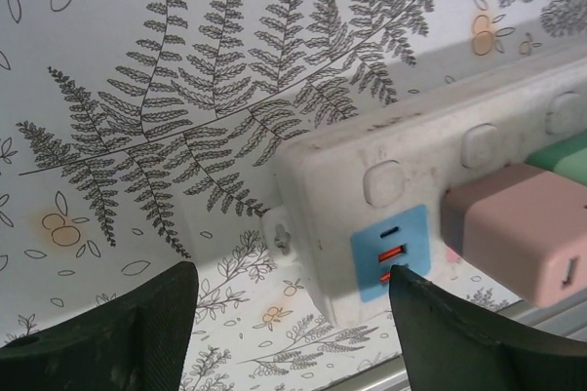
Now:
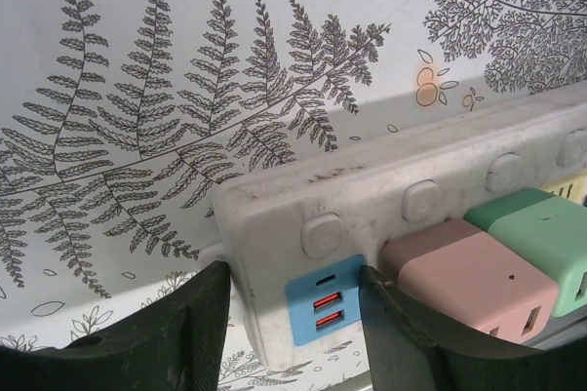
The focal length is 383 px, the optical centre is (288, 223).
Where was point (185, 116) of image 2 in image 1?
[255, 74]
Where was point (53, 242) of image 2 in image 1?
[140, 201]
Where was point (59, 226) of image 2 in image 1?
[146, 186]
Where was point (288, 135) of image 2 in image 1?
[350, 89]
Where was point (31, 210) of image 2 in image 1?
[122, 170]
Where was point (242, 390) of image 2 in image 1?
[312, 356]
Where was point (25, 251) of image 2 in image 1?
[117, 210]
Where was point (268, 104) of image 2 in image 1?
[331, 59]
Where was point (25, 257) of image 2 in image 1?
[117, 217]
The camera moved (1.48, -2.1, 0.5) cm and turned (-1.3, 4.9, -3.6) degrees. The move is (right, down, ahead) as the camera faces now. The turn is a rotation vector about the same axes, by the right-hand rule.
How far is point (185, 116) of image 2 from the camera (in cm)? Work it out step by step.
Same point in image 1: (255, 74)
Lens distortion: small
With the camera's turn undone = (255, 74) rotated by (1.3, -4.9, 3.6) degrees = (231, 59)
Parallax in y = 59 - 116 = -57 px
Pixels from centre = 59 - 223 = -164 px
Depth = (focal length * move down - pixels from centre * move ahead) / parallax = (383 * (-2.1) - (-164) * 0.5) / (-57) = (-804.3 - (-82)) / (-57) = -722.3 / (-57) = 12.7 cm
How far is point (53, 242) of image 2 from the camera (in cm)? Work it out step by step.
Same point in image 1: (140, 201)
Lens distortion: small
With the camera's turn undone = (140, 201) rotated by (1.3, -4.9, 3.6) degrees = (103, 181)
Parallax in y = 181 - 242 = -61 px
Pixels from centre = 181 - 223 = -42 px
Depth = (focal length * move down - pixels from centre * move ahead) / parallax = (383 * (-2.1) - (-42) * 0.5) / (-61) = (-804.3 - (-21)) / (-61) = -783.3 / (-61) = 12.8 cm
